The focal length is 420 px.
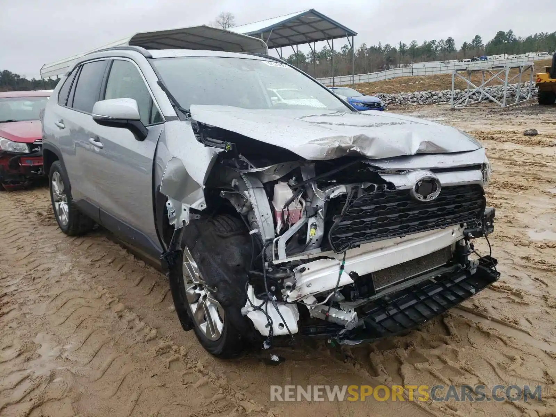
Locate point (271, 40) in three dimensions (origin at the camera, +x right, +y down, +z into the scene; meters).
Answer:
(-0.32, -8.33, 20.69)

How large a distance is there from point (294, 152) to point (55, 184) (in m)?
4.02

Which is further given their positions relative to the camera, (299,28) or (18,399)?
(299,28)

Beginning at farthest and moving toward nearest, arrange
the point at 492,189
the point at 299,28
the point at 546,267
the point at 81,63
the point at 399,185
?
the point at 299,28, the point at 492,189, the point at 81,63, the point at 546,267, the point at 399,185

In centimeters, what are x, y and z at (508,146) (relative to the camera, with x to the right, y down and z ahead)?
(470, -127, 852)

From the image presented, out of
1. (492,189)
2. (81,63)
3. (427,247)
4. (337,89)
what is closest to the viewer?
(427,247)

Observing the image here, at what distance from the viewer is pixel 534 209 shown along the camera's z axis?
502 centimetres

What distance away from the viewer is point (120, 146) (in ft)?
10.3

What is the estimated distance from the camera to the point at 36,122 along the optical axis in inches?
312

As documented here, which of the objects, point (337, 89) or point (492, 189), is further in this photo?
point (337, 89)

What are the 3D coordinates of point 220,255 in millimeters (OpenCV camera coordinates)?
(-308, 251, 2227)

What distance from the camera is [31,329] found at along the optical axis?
3.04 metres

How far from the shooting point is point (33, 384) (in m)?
2.45

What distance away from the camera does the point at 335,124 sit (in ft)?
7.86

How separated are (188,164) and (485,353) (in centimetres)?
212

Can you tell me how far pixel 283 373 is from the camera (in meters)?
2.45

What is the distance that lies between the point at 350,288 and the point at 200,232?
887mm

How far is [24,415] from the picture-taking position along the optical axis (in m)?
2.22

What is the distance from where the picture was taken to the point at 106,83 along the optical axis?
3660 mm

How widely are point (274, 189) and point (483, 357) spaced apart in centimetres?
164

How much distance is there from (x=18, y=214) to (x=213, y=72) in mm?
4284

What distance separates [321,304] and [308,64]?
34470mm
